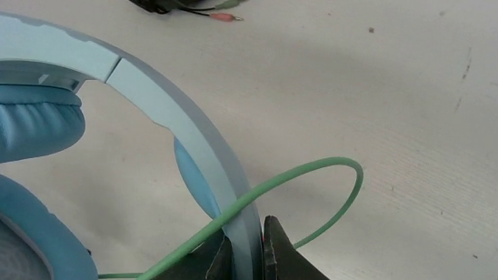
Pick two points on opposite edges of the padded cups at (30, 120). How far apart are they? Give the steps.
Physical size ≈ 2.5 cm
Edge pixels: (30, 85), (30, 157)
Apparent size = 157 − 85 = 72 px
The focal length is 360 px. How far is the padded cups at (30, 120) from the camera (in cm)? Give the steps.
Distance = focal length × physical size / apparent size = 360 × 2.5 / 72 = 12.5 cm
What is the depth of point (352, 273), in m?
0.392
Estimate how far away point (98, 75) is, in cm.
10.6
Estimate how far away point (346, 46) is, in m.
0.415
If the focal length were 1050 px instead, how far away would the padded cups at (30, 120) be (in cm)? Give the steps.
Distance = focal length × physical size / apparent size = 1050 × 2.5 / 72 = 36.5 cm
